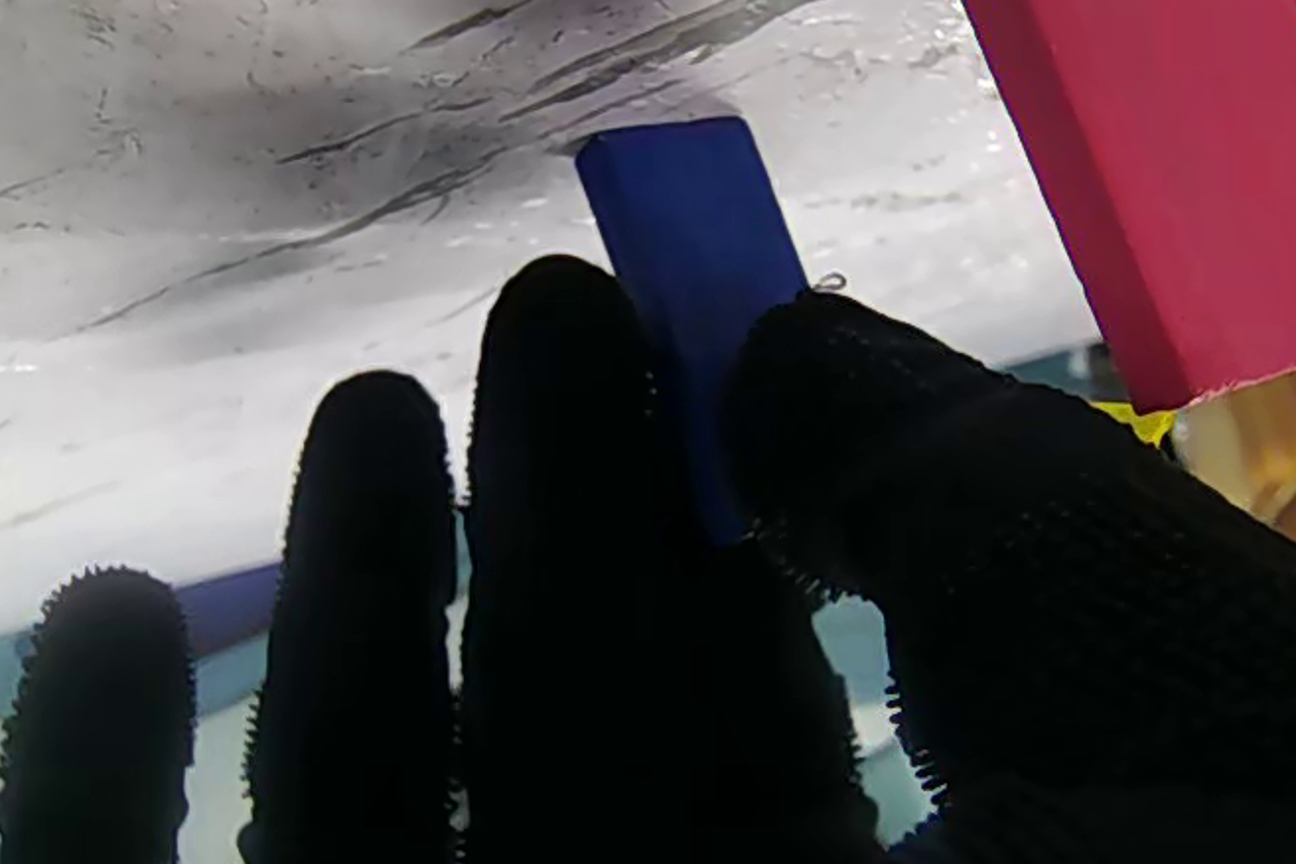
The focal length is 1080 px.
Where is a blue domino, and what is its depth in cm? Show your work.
Pixel: (685, 219)
Endpoints: (653, 341), (809, 283)
Span in the image = sqrt((809 - 653)^2 + (341 - 283)^2) = 166 px
True span ≈ 1.7 cm
Depth = focal length * true span / span in the image = 1080 * 1.7 / 166 = 11.1 cm
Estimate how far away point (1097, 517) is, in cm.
6.6
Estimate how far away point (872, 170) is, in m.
0.141
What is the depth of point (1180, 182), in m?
0.069
